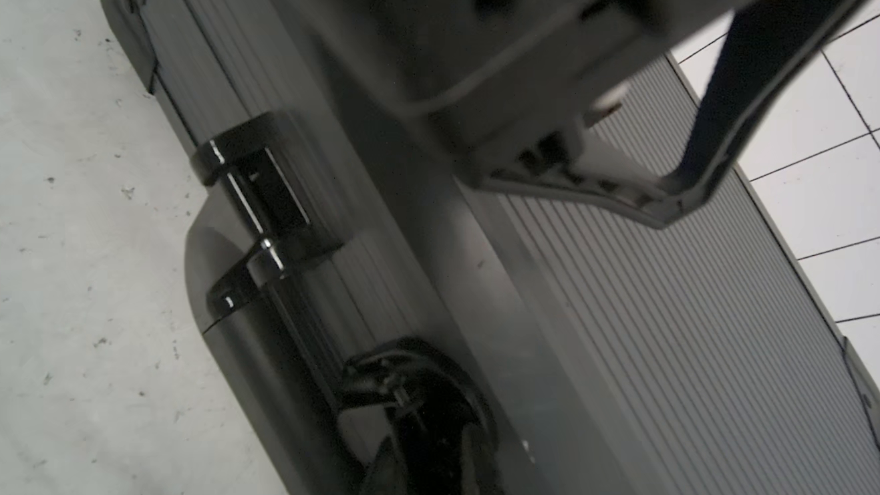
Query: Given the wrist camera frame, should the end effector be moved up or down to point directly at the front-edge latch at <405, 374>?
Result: In the picture, up.
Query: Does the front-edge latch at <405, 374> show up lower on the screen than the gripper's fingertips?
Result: No.
